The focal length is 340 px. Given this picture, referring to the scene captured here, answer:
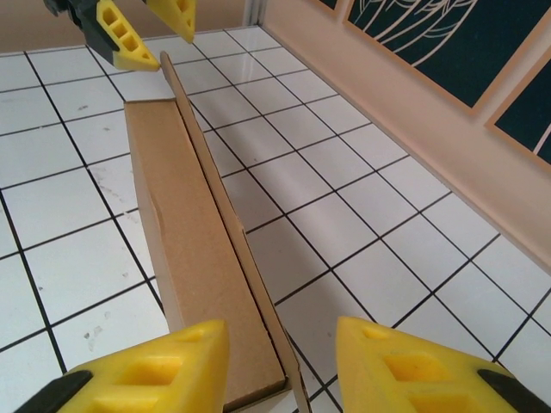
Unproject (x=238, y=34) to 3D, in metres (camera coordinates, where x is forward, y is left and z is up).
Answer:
(0.787, 0.085, 0.408)

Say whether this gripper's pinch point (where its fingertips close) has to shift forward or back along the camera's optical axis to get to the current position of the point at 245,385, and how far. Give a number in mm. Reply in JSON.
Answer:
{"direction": "forward", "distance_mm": 96}

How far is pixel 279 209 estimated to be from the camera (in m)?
0.48

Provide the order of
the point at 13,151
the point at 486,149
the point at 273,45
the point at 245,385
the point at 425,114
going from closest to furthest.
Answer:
1. the point at 245,385
2. the point at 13,151
3. the point at 486,149
4. the point at 425,114
5. the point at 273,45

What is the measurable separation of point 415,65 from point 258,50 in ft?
1.12

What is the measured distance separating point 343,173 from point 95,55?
503 mm

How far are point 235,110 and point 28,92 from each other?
1.068ft

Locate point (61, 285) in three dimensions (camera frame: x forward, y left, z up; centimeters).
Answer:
(35.8, 22.7, -8.0)

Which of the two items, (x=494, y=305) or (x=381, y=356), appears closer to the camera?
(x=381, y=356)

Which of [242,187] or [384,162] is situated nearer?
[242,187]

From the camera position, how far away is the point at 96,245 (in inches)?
15.50

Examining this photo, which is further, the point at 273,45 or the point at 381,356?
the point at 273,45

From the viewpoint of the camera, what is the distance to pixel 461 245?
0.51 m

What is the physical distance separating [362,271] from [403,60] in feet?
1.35

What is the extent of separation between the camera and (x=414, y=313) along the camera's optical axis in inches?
16.70

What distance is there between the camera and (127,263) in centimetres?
38.8

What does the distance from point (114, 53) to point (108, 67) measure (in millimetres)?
396

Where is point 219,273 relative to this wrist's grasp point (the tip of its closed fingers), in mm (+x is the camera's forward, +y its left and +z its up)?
(133, 39, -7)

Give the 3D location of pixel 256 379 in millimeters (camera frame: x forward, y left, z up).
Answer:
(192, 10, -97)

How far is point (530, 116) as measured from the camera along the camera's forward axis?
49.3cm

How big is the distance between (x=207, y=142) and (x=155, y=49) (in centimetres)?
28.8

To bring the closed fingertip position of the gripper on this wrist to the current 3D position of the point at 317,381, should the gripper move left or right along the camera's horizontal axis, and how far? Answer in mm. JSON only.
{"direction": "right", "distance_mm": 42}

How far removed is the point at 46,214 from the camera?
1.329ft

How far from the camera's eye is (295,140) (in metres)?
0.59

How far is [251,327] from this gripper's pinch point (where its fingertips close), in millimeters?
123

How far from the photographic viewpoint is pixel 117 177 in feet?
1.51

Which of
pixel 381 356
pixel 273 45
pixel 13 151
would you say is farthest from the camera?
pixel 273 45
